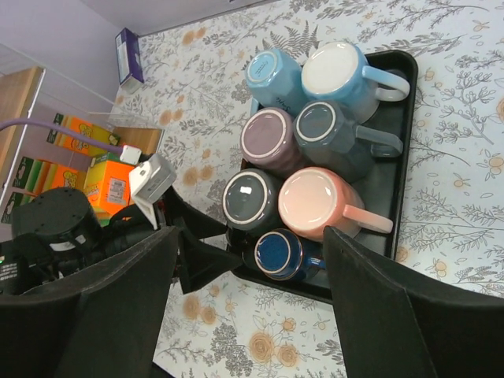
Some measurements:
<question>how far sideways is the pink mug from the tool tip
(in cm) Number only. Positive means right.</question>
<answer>+7.1</answer>
